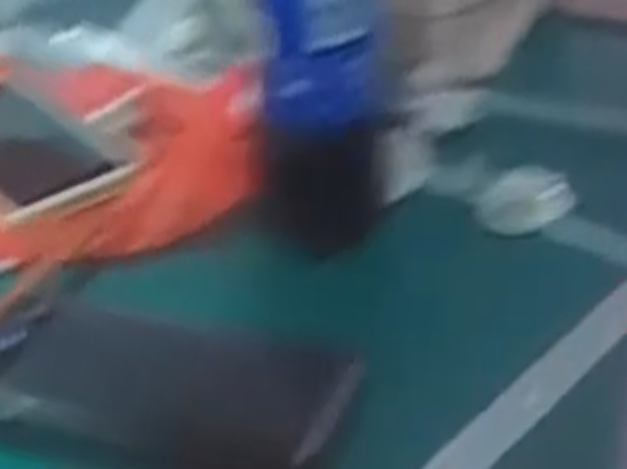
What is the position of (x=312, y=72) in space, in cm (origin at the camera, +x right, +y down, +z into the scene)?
(0.0, -6.8, 57.4)

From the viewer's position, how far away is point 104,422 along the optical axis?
511 mm

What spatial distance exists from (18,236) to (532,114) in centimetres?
26.6

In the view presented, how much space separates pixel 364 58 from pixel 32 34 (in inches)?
12.41

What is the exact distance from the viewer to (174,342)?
526 millimetres

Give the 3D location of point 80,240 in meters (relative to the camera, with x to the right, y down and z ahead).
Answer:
(-0.109, 0.003, 0.636)

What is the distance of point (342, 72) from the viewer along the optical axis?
1.917 feet

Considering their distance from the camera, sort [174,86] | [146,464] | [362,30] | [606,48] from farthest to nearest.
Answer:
[606,48] > [174,86] > [362,30] > [146,464]

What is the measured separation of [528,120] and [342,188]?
12.9cm

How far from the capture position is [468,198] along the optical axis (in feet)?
2.16

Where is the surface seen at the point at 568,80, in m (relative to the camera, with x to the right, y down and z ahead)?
(0.147, -0.089, 0.789)

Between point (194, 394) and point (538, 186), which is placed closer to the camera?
point (194, 394)

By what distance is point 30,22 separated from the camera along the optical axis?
32.66 inches

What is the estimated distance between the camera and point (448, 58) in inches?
27.96

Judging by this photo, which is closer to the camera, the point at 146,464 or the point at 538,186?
the point at 146,464

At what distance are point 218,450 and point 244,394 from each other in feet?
0.08

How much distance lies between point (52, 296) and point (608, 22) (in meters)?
0.43

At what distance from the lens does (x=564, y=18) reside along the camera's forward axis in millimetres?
774

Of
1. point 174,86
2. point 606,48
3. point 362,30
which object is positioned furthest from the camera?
point 606,48

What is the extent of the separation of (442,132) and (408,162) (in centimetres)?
4.9

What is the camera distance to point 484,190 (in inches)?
25.65

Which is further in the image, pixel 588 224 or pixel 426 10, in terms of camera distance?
pixel 426 10

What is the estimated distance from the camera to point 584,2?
2.611ft
